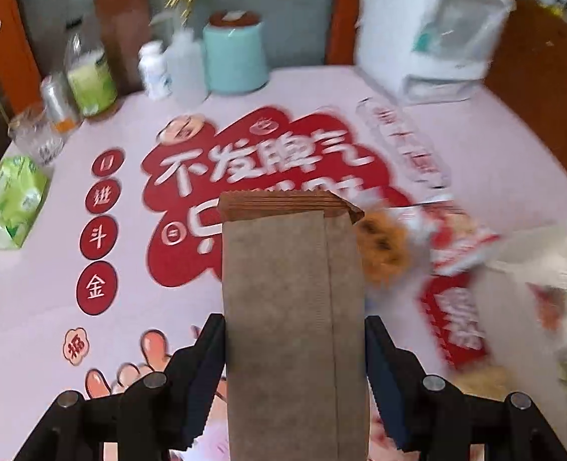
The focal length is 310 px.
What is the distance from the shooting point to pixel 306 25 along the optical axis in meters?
0.543

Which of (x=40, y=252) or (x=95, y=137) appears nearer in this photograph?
(x=40, y=252)

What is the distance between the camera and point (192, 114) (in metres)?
0.469

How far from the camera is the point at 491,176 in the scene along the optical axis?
42.2cm

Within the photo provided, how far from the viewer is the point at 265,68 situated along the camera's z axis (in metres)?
0.502

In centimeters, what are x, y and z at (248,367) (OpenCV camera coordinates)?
(-1.3, 4.9, 10.2)

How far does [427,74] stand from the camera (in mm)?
444

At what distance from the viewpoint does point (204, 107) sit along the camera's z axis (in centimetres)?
48.4

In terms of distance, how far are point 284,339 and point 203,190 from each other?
29.9cm

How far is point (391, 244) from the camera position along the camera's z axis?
0.939ft

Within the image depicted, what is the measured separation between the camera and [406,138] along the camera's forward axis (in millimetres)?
457

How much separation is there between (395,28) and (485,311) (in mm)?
446

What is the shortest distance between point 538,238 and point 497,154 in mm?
273

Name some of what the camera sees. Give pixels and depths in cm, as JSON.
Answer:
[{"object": "brown packet", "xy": [293, 336], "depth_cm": 10.5}]

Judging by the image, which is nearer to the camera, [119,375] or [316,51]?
[119,375]

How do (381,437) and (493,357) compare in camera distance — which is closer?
(381,437)

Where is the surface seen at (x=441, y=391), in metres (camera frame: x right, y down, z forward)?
(0.040, 0.040, 0.063)

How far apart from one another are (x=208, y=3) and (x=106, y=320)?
54.8 cm
